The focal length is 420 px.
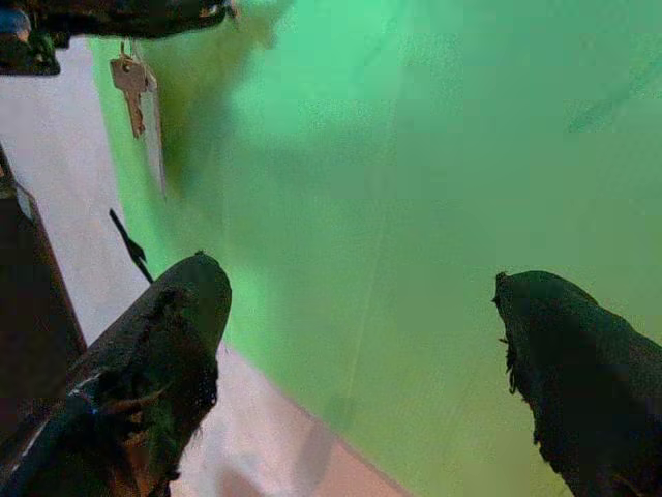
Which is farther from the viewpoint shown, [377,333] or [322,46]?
[377,333]

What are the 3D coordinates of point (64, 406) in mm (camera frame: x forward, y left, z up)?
(57, 36, -22)

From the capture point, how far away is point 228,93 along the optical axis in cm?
23.6

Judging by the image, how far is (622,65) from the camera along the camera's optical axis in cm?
12.0

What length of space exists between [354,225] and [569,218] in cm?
9.8

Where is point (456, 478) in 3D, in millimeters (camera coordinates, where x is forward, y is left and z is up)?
(237, -72, -134)

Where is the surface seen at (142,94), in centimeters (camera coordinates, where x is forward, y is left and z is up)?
(27.8, 12.5, 9.9)

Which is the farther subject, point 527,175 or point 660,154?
point 527,175

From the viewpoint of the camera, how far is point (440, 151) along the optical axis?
16.6 cm

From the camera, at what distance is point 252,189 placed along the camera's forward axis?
0.256m

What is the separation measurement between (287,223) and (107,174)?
0.250 metres

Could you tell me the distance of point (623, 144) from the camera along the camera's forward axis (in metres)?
0.127

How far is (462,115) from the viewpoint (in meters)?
0.155

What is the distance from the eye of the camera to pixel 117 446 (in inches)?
2.40

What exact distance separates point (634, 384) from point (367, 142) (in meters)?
0.145

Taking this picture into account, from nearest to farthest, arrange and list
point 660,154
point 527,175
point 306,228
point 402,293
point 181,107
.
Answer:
point 660,154, point 527,175, point 402,293, point 306,228, point 181,107

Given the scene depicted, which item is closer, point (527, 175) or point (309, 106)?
point (527, 175)

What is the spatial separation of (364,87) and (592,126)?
88 mm

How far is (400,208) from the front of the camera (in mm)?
190

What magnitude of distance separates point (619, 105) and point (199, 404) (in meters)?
0.139

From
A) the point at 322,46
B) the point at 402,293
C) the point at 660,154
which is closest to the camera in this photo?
the point at 660,154

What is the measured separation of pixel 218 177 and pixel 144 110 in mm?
71

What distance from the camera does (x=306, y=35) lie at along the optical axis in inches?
7.33
